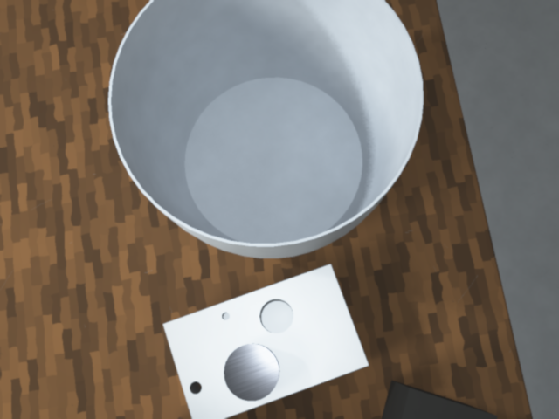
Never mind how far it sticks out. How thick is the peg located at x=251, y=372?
4.2 centimetres

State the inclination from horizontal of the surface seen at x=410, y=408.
0 deg

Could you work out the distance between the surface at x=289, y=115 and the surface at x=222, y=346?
22.2 centimetres

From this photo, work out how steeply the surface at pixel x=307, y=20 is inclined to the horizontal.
84 deg

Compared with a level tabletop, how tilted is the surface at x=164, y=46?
87 deg

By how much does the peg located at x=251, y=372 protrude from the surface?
1.9 centimetres

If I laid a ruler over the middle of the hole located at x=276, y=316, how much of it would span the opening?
2.7 centimetres

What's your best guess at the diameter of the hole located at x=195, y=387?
1.0 centimetres

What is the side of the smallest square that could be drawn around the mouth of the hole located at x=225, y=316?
0.6 centimetres

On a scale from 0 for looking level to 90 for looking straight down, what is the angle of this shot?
78 deg

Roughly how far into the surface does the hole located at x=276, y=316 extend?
2.8 centimetres

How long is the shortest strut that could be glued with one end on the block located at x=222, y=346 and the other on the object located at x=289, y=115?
1.5 centimetres

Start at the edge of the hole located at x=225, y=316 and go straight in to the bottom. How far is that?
1.1 centimetres

